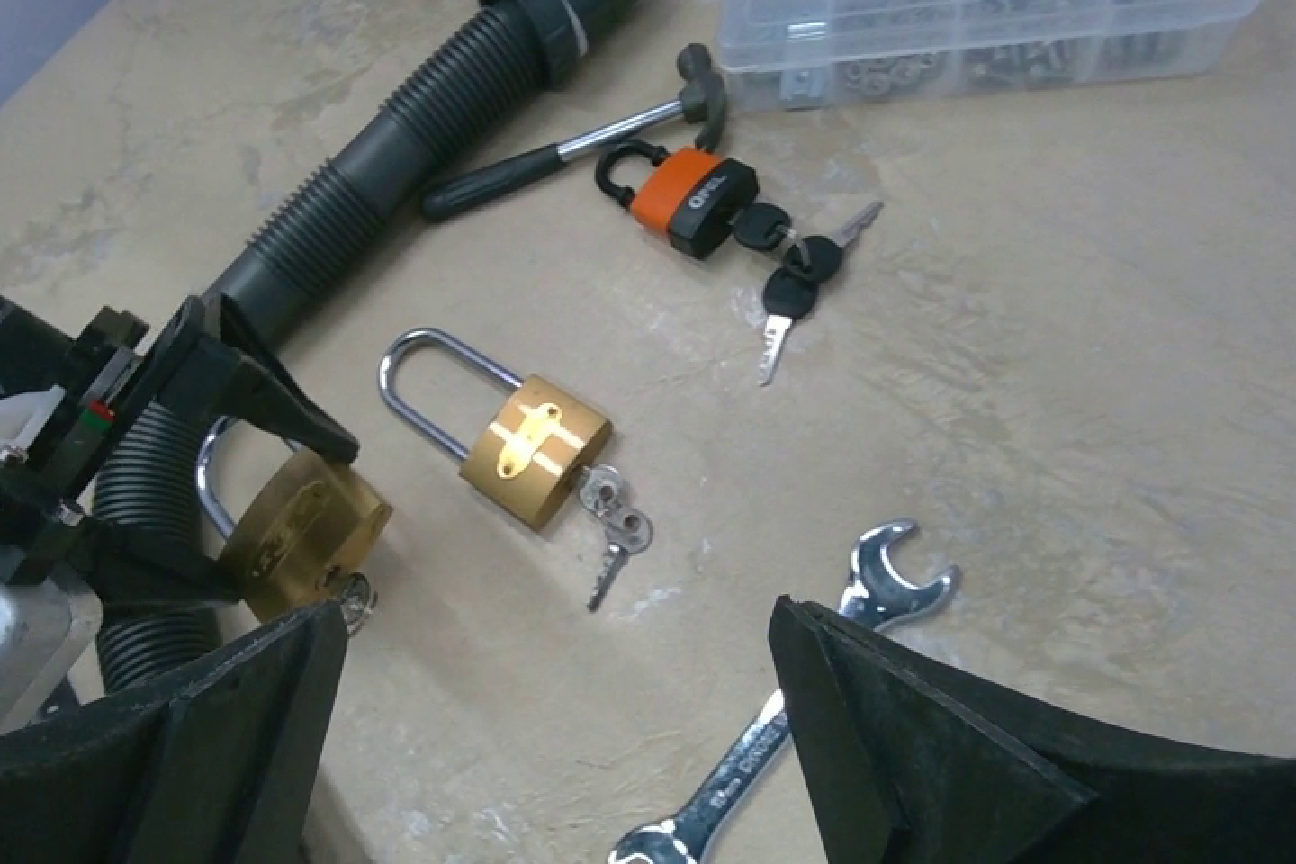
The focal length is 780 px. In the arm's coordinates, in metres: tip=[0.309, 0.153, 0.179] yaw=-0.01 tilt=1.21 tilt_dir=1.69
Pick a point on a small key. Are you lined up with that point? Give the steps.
Small key: at (791, 296)
Going straight down, the gripper lands at: (707, 725)
Offset right in the image ≈ 0.054 m
Offset up in the image ≈ 0.172 m
Image right, in the arm's axes = (cos(yaw), sin(yaw)) = (cos(-0.01), sin(-0.01)) = (1.000, -0.010)
Image up, in the arm's axes = (-sin(yaw), cos(yaw)) = (0.010, 1.000)
Move = offset right × image right + offset up × image up = 0.054 × (1.000, -0.010) + 0.172 × (0.010, 1.000) = (0.056, 0.171) m
Goal = tip + move = (0.309, 0.153) + (0.056, 0.171) = (0.365, 0.324) m
Distance to move = √(0.056² + 0.171²) = 0.180 m
Lined up (within 0.02 m)? 0.180 ≥ 0.02, so no
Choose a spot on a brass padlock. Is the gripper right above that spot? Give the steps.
Brass padlock: at (540, 441)
Going straight down, the gripper lands at: (707, 725)
Offset right in the image ≈ -0.057 m
Offset up in the image ≈ 0.116 m
Image right, in the arm's axes = (cos(yaw), sin(yaw)) = (cos(-0.01), sin(-0.01)) = (1.000, -0.010)
Image up, in the arm's axes = (-sin(yaw), cos(yaw)) = (0.010, 1.000)
Move = offset right × image right + offset up × image up = -0.057 × (1.000, -0.010) + 0.116 × (0.010, 1.000) = (-0.056, 0.117) m
Goal = tip + move = (0.309, 0.153) + (-0.056, 0.117) = (0.253, 0.270) m
Distance to move = √((-0.056)² + 0.117²) = 0.130 m
Lined up (within 0.02 m)? 0.130 ≥ 0.02, so no
